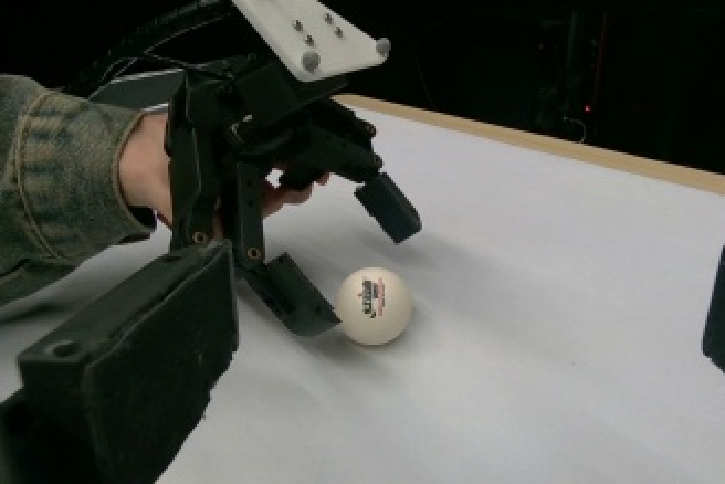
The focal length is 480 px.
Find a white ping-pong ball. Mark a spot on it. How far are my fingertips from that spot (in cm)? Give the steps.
Where the fingertips would meet: pixel (459, 246), depth ≈ 11.2 cm
White ping-pong ball: pixel (374, 301), depth ≈ 23.3 cm
Forward = object depth − fingertip depth = 23.3 − 11.2 = 12.1 cm
Right of the fingertips ≈ -3.1 cm
Down from the fingertips ≈ 3.4 cm
Distance = √(forward² + right² + down²) = √(12.1² + (-3.1)² + 3.4²) = 12.9 cm
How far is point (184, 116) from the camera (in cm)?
21.1
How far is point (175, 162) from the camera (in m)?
0.214
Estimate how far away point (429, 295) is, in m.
0.292
